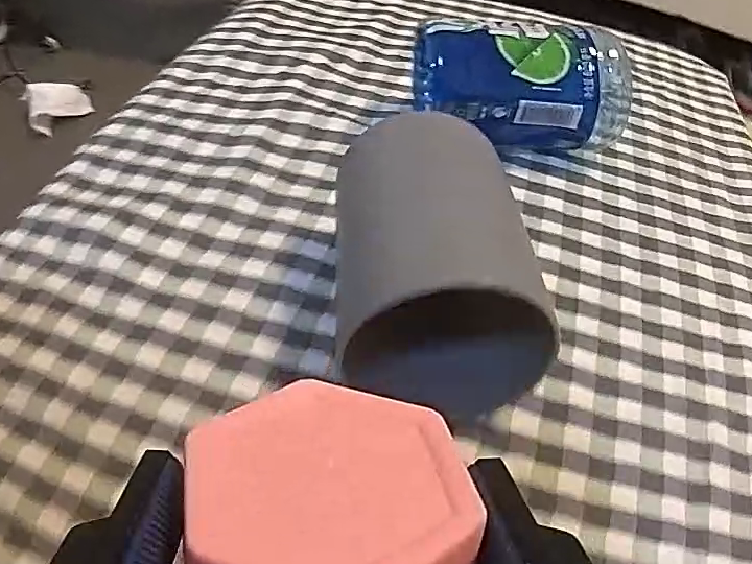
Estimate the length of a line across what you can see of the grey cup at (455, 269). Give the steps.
Real size ≈ 6.4 cm
Endpoints: (335, 268), (541, 271)
Apparent size = sqrt((541 - 335)^2 + (271 - 268)^2) = 206 px
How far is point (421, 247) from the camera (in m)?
0.19
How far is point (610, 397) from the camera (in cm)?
22.8
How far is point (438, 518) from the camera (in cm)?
9.7
